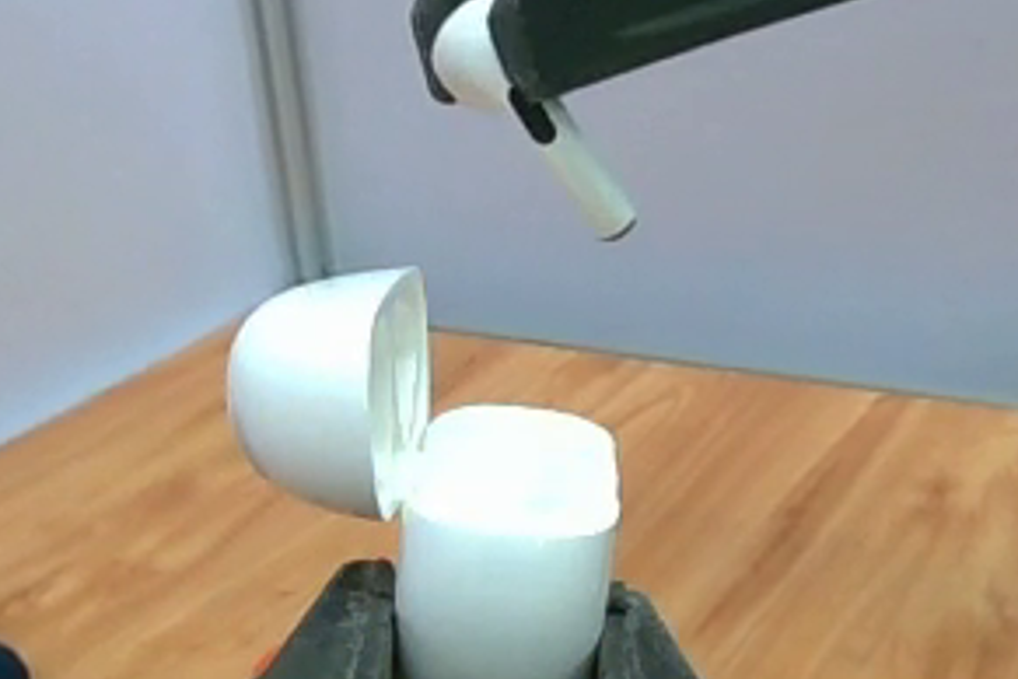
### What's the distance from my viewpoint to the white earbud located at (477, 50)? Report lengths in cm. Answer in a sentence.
The white earbud located at (477, 50) appears at a camera distance of 16.3 centimetres.

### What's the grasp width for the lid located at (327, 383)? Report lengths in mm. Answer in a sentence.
The real-world width of the lid located at (327, 383) is close to 19 millimetres.

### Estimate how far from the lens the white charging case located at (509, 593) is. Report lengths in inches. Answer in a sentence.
Seen from the camera, the white charging case located at (509, 593) lies at a depth of 4.7 inches.

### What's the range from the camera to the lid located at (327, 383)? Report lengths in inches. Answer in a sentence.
Along the camera's viewing axis, the lid located at (327, 383) is 4.8 inches out.

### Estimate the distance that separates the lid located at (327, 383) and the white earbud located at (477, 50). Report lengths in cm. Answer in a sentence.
The white earbud located at (477, 50) lies at a distance from the lid located at (327, 383) of about 5.9 centimetres.

